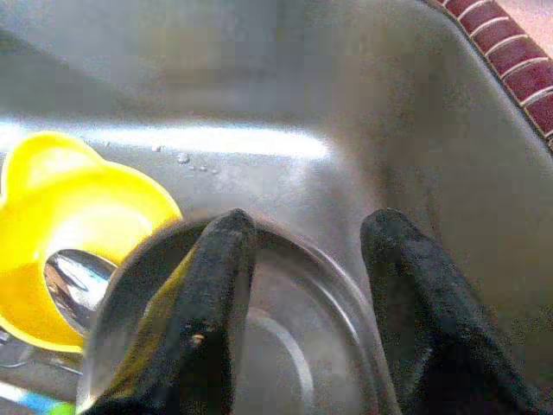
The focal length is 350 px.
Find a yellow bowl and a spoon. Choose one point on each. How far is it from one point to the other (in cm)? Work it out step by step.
Yellow bowl: at (67, 198), depth ≈ 23.1 cm
Spoon: at (78, 276), depth ≈ 21.1 cm
Offset across the image ≈ 5.1 cm
Depth offset = 23.1 - 21.1 = 2.0 cm
Straight-line distance = √(offset across the image² + depth offset²) = √(5.1² + 2.0²) = 5.5 cm
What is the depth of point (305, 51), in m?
0.261
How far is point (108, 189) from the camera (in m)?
0.238
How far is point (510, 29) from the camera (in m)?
0.177
